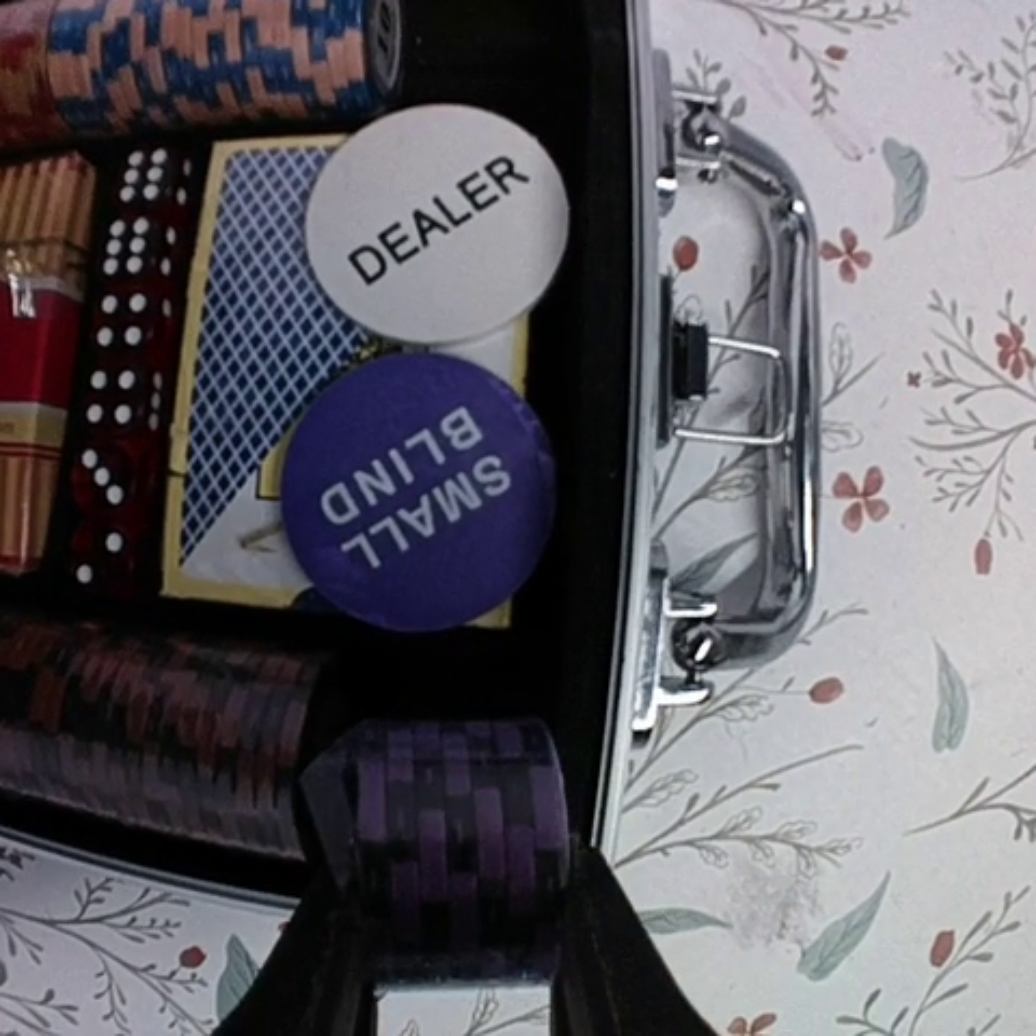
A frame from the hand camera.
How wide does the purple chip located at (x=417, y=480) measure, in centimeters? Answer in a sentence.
A gripper closing on the purple chip located at (x=417, y=480) needs an opening of about 4.5 centimeters.
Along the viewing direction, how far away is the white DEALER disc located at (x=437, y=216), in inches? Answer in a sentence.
The distance from the camera to the white DEALER disc located at (x=437, y=216) is 4.8 inches.
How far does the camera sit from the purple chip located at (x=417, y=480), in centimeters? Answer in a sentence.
The distance from the camera to the purple chip located at (x=417, y=480) is 12.0 centimeters.
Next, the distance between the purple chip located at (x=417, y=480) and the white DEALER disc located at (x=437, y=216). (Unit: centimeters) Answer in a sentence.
Going straight from the purple chip located at (x=417, y=480) to the white DEALER disc located at (x=437, y=216) covers 4.6 centimeters.
